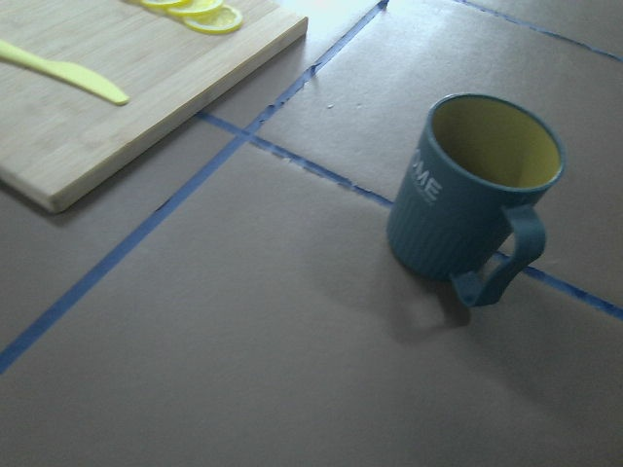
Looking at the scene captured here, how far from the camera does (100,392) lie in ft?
0.782

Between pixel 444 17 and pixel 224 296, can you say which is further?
pixel 444 17

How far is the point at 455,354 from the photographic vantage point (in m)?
0.278

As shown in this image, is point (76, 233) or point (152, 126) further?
point (152, 126)

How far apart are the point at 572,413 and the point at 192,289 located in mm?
239

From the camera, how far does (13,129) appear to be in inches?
12.87

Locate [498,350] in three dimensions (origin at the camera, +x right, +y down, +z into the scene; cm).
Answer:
(11.7, 7.2, 28.3)

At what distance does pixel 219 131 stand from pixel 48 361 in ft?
0.709

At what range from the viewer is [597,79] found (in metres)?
0.518

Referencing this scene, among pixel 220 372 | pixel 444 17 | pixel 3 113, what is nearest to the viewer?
pixel 220 372

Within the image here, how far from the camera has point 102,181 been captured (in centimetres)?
32.6

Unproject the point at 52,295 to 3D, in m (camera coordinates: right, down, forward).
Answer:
(-0.155, 0.035, 0.269)

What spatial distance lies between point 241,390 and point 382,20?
46.4 cm

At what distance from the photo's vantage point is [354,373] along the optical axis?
26.3 centimetres

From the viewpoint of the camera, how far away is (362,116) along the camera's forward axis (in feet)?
1.371

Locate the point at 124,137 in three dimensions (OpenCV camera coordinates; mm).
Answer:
(-140, -74, 338)

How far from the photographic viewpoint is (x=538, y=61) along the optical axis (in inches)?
20.66

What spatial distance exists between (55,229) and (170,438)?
16.1cm

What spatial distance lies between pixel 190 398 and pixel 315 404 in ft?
0.223

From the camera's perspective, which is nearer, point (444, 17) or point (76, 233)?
point (76, 233)

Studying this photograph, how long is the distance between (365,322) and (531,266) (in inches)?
5.42

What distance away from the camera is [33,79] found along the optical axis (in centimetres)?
36.5

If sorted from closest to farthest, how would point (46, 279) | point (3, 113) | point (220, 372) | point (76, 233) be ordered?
point (220, 372) < point (46, 279) < point (76, 233) < point (3, 113)
